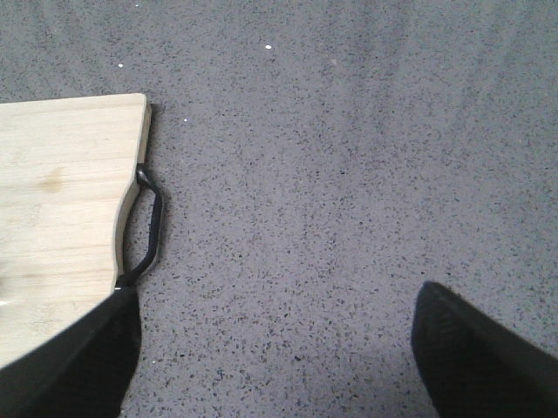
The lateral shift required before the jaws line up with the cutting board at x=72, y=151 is 17 centimetres to the left.
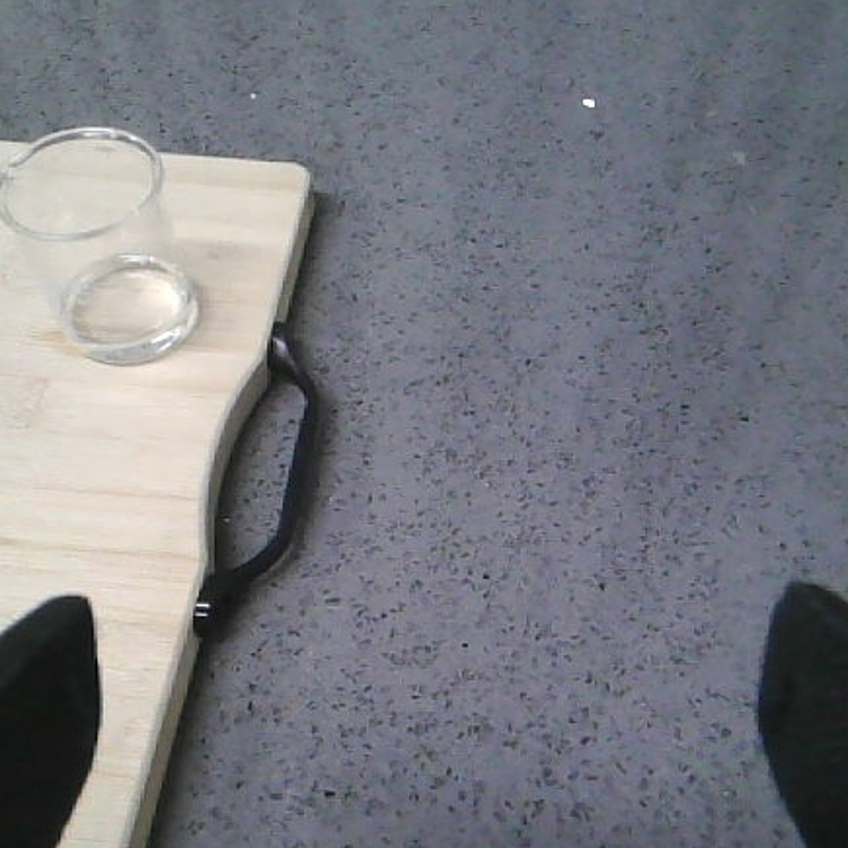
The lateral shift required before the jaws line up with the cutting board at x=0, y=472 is 13 centimetres to the left.
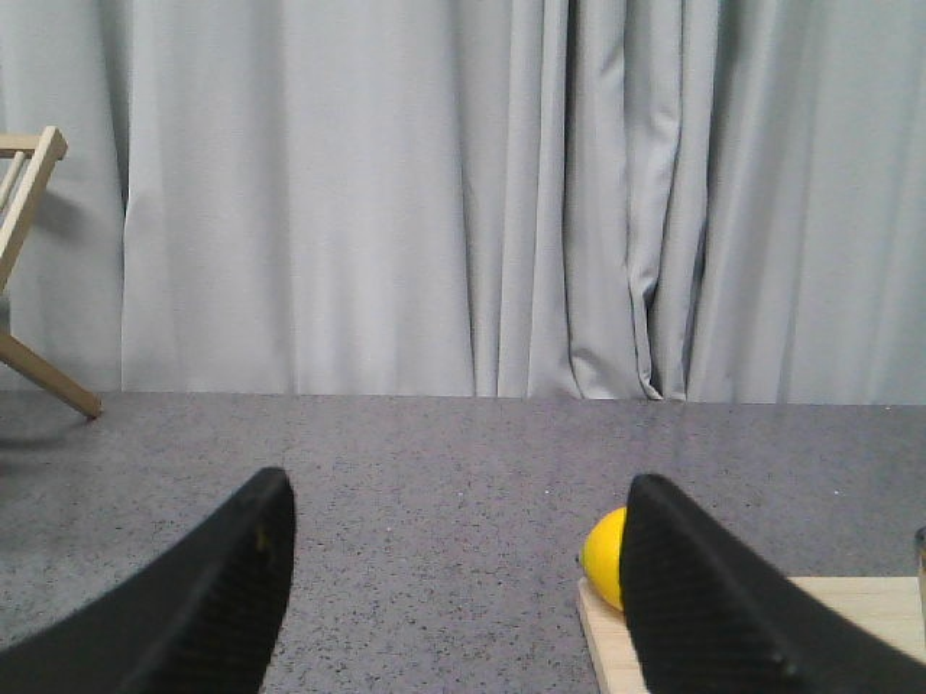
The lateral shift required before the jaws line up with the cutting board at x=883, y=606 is 26 centimetres to the right.
